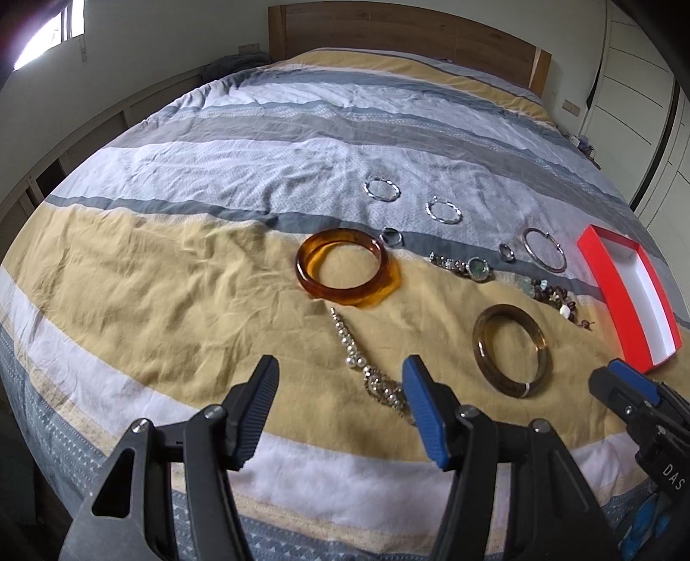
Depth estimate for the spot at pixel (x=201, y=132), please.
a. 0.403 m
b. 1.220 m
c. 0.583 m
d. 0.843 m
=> a. 0.403 m
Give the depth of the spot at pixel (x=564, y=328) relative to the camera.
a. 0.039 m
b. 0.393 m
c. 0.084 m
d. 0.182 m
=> d. 0.182 m
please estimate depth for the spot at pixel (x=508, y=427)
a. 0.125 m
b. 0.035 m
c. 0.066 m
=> c. 0.066 m
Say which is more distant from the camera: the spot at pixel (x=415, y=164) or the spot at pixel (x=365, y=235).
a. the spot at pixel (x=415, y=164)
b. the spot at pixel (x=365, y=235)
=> a. the spot at pixel (x=415, y=164)
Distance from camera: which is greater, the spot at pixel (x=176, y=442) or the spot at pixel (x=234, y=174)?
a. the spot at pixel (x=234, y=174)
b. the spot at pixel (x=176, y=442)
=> a. the spot at pixel (x=234, y=174)
